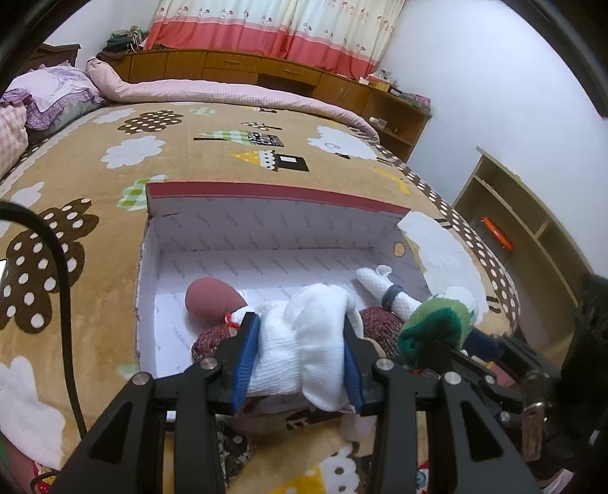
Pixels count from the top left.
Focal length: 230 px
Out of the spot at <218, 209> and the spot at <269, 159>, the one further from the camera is the spot at <269, 159>.
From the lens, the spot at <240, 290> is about 22 centimetres away.
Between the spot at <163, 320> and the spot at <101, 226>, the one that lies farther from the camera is the spot at <101, 226>.
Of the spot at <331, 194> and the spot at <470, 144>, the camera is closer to the spot at <331, 194>.
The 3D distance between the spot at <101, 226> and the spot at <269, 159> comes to 37 centimetres.
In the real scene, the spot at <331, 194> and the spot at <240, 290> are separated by 13 centimetres, point to point.
